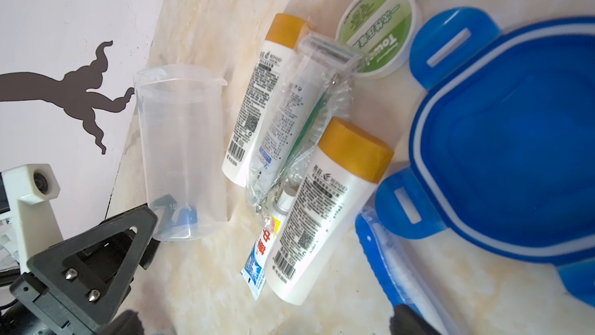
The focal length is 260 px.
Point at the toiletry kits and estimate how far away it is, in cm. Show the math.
Position in the image: (321, 208)
Opposite edges: (275, 293), (366, 132)
Apparent size = sqrt((366 - 275)^2 + (293 - 132)^2) = 185 px
Real size: about 12.3 cm
Depth = focal length * real size / apparent size = 260 * 12.3 / 185 = 17.3 cm
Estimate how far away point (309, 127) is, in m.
0.168
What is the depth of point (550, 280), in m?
0.108
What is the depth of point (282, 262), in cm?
18.7
